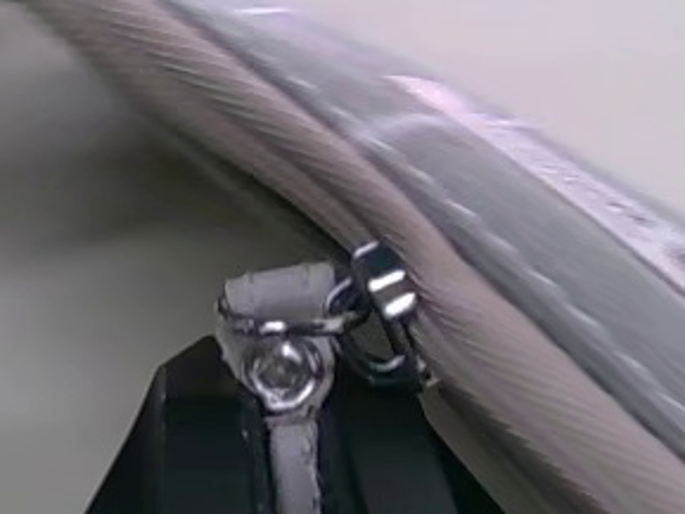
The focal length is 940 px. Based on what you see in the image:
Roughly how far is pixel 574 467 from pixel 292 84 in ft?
0.132

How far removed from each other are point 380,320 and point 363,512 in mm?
18

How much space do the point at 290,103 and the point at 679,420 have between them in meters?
0.043

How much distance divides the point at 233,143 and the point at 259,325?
0.018 meters

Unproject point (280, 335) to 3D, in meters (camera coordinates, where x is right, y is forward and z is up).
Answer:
(-0.005, 0.078, -0.006)

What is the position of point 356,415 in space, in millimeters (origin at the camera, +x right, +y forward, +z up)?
(1, 74, -12)

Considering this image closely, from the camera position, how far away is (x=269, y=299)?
0.080m

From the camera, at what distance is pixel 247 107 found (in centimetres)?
8.4

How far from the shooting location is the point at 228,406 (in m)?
0.073

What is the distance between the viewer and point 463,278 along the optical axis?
0.085 metres

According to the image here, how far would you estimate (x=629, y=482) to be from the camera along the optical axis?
3.01 inches

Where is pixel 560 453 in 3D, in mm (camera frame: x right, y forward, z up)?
(17, 79, -16)

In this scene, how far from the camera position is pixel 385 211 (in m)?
0.086

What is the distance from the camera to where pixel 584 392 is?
0.263 feet

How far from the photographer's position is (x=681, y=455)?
0.078m

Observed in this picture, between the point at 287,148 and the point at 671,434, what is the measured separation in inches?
1.57

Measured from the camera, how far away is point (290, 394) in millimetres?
75
